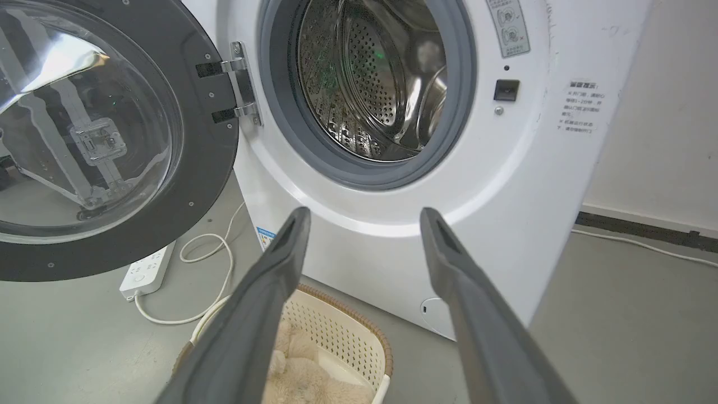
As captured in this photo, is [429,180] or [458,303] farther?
[429,180]

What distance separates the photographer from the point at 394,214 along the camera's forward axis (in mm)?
445

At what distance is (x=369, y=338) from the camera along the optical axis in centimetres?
42.8

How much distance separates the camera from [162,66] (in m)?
0.373

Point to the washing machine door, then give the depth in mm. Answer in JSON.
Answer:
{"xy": [207, 185], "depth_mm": 477}

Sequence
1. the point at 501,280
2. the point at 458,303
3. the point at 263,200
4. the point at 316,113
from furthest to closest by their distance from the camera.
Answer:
the point at 263,200, the point at 316,113, the point at 501,280, the point at 458,303

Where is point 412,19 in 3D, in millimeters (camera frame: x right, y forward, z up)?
(116, 587, 389)

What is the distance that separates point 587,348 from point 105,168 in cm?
85.7

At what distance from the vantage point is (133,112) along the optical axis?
1.187 feet

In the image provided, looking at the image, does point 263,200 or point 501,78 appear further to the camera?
point 263,200

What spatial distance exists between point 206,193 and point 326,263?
0.271 meters

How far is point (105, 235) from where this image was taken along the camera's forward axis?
1.304 ft

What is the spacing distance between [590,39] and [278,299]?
30.3cm

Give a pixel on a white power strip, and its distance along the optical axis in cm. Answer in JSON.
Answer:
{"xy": [146, 271], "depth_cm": 73.9}

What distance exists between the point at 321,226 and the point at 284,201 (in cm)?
9.6

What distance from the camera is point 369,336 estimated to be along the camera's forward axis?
427mm

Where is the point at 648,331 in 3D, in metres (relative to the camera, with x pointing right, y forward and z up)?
(0.574, 0.511, -0.261)

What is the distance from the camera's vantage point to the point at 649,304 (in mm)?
558

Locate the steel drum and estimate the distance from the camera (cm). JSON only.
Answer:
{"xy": [370, 79], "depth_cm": 68.7}

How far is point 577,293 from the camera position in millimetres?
604
